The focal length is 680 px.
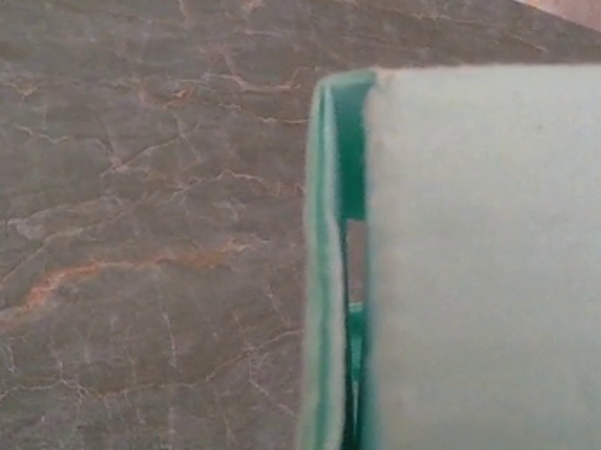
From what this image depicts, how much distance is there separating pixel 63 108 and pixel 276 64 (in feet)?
0.36

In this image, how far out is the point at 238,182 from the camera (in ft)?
1.04

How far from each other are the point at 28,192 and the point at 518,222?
0.835 feet

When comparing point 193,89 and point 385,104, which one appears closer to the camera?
point 385,104

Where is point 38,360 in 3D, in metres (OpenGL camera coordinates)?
(-0.094, -0.049, -0.251)

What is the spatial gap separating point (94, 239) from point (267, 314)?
76 millimetres

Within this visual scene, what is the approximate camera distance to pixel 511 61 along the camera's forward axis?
1.405ft

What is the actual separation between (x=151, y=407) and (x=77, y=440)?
0.03 metres

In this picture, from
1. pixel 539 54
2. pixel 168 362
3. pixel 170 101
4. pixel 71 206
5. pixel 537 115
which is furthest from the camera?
pixel 539 54

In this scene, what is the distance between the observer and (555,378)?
5.8 cm

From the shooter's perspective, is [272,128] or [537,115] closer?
[537,115]

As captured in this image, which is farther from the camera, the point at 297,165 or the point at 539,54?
the point at 539,54

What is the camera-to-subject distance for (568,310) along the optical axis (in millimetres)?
60

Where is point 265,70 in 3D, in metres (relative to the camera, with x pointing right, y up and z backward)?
(-0.017, 0.080, -0.358)

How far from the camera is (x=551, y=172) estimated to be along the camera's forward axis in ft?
0.22

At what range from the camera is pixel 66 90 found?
12.37 inches

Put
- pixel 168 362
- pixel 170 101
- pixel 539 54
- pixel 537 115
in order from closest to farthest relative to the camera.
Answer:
pixel 537 115, pixel 168 362, pixel 170 101, pixel 539 54

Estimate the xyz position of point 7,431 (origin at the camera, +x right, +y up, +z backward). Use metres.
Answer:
(-0.099, -0.070, -0.236)

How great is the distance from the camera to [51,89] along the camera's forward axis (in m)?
0.31

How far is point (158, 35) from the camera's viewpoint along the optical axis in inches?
13.69

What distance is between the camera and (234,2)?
0.38m

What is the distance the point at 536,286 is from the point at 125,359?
221 millimetres

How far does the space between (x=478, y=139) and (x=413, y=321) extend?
2.1 cm
